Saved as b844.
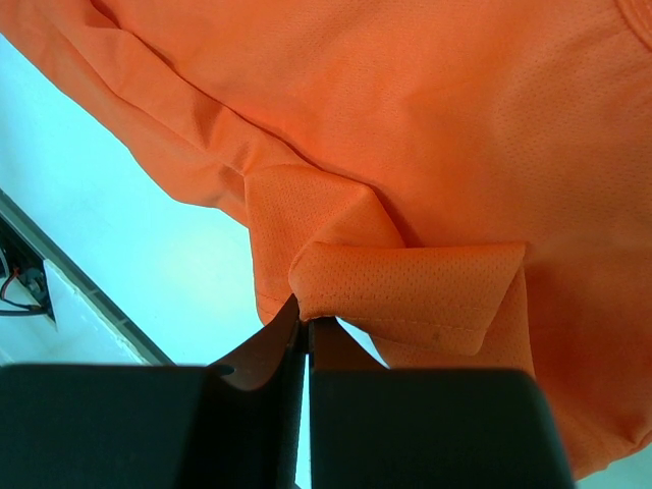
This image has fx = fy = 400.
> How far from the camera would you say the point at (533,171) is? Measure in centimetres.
approximately 12.4 centimeters
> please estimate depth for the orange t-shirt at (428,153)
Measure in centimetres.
approximately 14.2 centimeters
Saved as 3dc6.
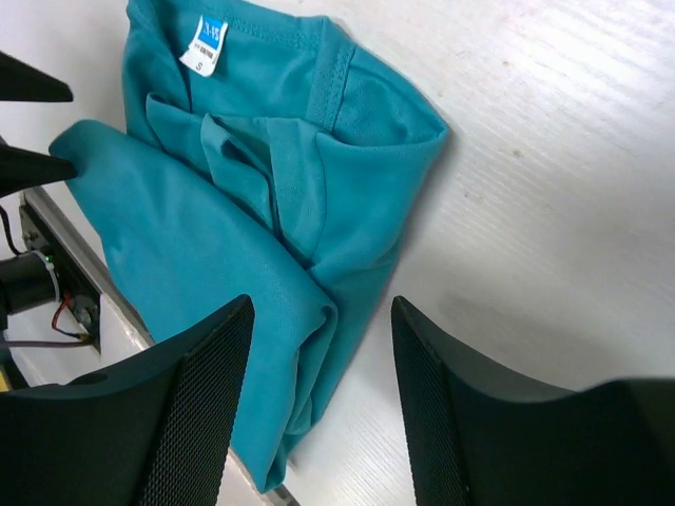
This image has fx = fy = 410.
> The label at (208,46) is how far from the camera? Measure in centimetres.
approximately 21.6 centimeters
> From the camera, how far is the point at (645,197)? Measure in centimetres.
approximately 12.3 centimeters
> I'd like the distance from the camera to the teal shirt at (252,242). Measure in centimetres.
approximately 20.5 centimeters
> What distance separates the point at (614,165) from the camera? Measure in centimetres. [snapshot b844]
approximately 11.1 centimeters
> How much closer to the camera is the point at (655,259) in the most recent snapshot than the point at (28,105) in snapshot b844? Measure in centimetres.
20.0 centimeters
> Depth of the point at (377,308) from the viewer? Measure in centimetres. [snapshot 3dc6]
approximately 20.5 centimeters
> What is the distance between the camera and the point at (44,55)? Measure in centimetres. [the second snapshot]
approximately 35.6 centimeters
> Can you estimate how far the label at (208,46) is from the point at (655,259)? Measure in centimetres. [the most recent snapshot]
approximately 22.0 centimeters
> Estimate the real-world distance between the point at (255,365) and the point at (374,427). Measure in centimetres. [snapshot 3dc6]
approximately 7.7 centimeters
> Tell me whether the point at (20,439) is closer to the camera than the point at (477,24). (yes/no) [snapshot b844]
yes
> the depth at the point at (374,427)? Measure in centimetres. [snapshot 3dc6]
approximately 23.3 centimeters
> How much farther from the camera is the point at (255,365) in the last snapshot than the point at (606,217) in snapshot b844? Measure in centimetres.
10.1 centimeters
